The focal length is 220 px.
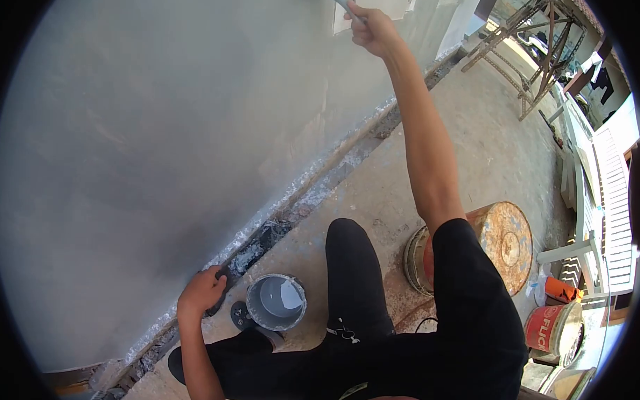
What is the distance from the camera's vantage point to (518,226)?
0.40 metres

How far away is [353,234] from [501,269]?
437 millimetres

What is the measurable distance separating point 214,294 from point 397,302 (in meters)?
0.71

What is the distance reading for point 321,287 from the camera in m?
0.79

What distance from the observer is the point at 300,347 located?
0.70 meters

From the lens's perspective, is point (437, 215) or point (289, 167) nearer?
point (437, 215)

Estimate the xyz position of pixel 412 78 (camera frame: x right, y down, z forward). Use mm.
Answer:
(134, -176, 254)

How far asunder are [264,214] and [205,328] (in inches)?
22.77

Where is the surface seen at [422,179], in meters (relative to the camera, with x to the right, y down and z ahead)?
(0.146, -0.029, 0.282)

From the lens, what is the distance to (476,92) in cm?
116.5

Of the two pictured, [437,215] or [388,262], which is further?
[388,262]

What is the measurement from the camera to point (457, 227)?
9.18 inches

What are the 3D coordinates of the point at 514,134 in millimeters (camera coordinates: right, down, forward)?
(1497, -499, 1074)

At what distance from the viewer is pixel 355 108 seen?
89.7cm

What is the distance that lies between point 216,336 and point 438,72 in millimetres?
2338

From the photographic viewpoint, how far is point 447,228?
243 millimetres

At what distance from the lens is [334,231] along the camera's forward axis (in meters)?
0.66

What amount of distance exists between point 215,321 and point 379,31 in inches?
40.80

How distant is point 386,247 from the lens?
2.695ft

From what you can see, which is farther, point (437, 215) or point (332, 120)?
point (332, 120)

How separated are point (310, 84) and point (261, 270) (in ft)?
2.21
